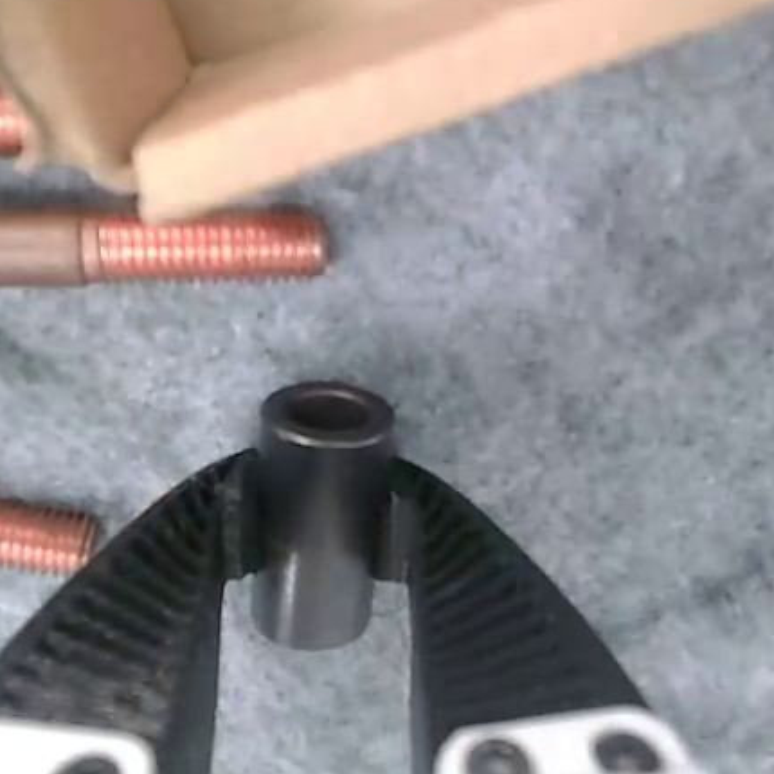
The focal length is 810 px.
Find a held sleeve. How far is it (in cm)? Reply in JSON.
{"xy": [319, 539], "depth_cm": 10.8}
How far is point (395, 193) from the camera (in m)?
0.109
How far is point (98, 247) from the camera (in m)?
0.101
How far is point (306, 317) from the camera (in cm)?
11.4
